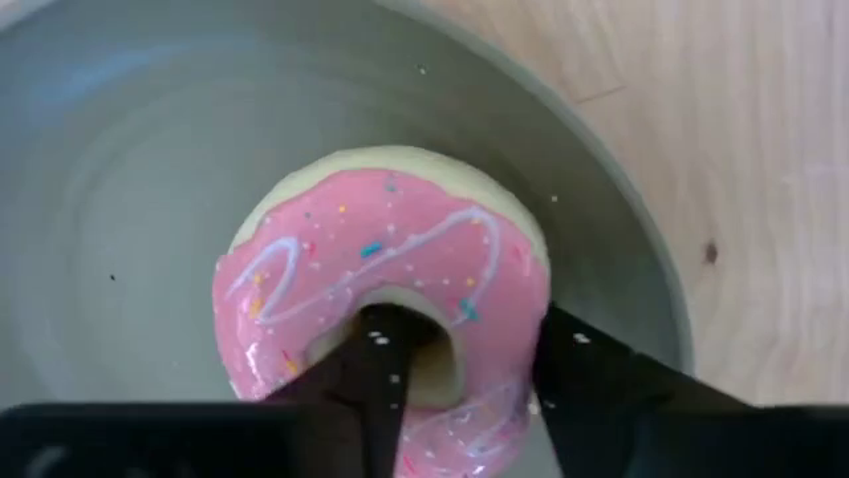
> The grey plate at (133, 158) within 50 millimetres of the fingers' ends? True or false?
false
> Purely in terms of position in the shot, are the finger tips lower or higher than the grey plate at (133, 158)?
lower
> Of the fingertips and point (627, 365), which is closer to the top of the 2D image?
the fingertips
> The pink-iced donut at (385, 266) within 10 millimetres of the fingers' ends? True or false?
false
